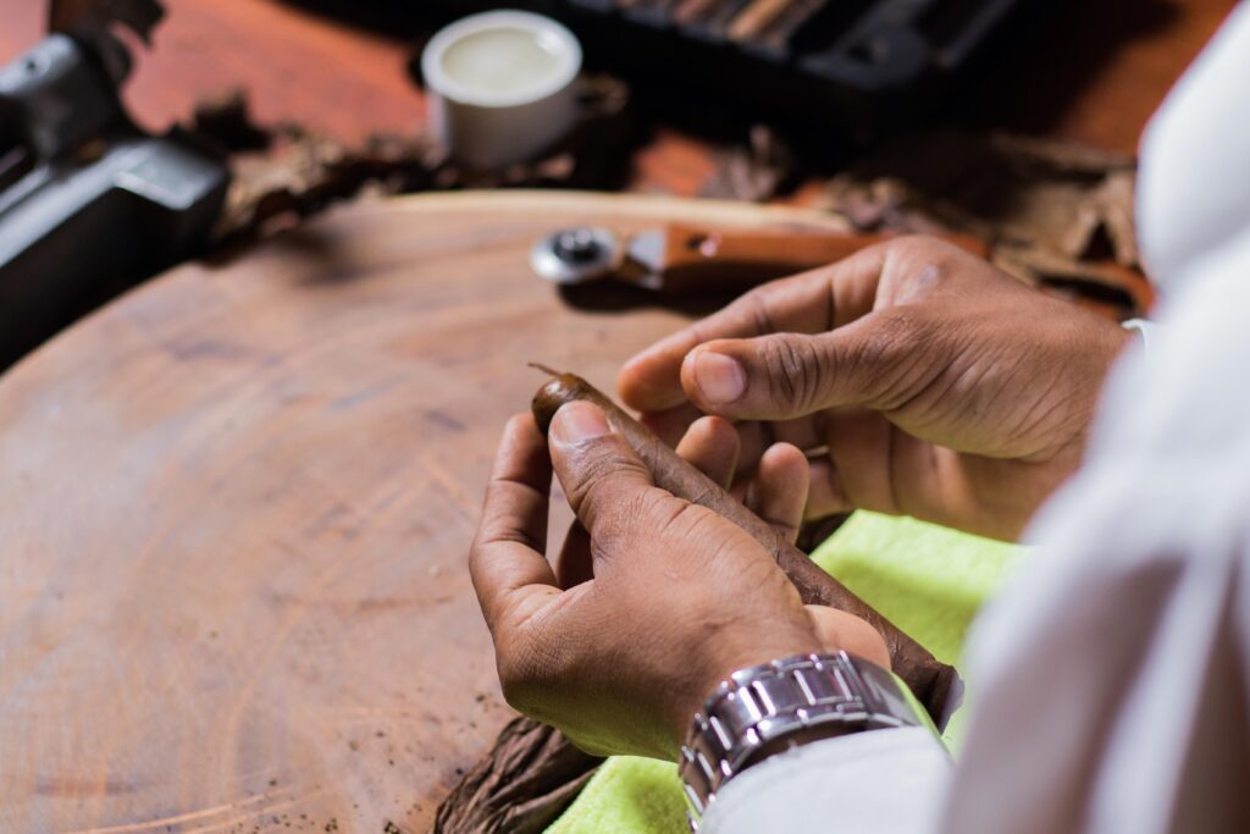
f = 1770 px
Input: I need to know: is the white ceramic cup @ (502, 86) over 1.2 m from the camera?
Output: No
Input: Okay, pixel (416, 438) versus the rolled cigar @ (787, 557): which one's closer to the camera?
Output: rolled cigar @ (787, 557)
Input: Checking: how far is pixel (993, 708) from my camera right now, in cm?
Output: 38.9
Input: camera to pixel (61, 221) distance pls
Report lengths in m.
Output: 0.697
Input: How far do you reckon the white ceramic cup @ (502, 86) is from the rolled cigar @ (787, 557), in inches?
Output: 16.0
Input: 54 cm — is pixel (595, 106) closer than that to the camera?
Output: No
